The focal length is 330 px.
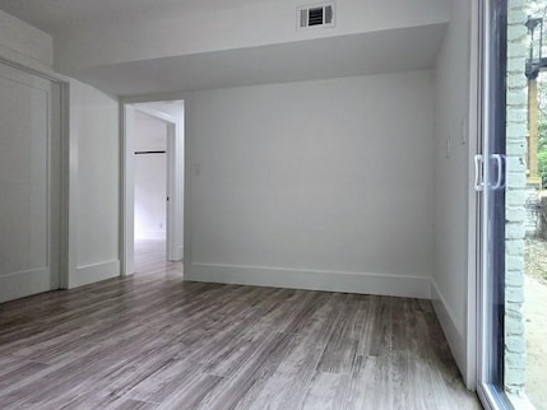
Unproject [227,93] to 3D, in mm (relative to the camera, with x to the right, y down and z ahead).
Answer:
(-455, -1184, 3644)

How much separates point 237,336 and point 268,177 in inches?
69.7

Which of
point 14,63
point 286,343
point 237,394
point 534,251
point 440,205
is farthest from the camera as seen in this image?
point 14,63

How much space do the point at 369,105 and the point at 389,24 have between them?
911mm

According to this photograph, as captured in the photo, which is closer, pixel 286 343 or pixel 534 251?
pixel 534 251

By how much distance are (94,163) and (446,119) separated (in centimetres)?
356

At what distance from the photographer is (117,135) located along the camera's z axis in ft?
13.8

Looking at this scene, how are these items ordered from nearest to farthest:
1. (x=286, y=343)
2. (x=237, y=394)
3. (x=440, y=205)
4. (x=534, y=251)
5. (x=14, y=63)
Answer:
(x=534, y=251), (x=237, y=394), (x=286, y=343), (x=440, y=205), (x=14, y=63)

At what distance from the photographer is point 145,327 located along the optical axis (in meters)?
2.35

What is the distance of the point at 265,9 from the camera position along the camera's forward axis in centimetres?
258

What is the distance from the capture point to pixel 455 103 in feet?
5.98

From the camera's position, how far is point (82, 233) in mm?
3772

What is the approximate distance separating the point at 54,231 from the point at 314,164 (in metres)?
2.68

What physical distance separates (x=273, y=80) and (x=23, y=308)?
9.58ft

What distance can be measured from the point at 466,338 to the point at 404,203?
1691 mm

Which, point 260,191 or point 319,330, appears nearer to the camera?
point 319,330

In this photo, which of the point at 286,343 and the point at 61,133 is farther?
the point at 61,133

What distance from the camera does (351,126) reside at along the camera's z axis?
3.15m

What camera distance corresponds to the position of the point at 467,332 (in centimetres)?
141

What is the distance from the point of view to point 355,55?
8.74 ft

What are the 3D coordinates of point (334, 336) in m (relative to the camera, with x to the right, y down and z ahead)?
(0.40, 0.84, 2.07)

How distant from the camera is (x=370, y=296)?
9.77ft

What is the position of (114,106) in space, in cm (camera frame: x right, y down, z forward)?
(-180, -114, 413)
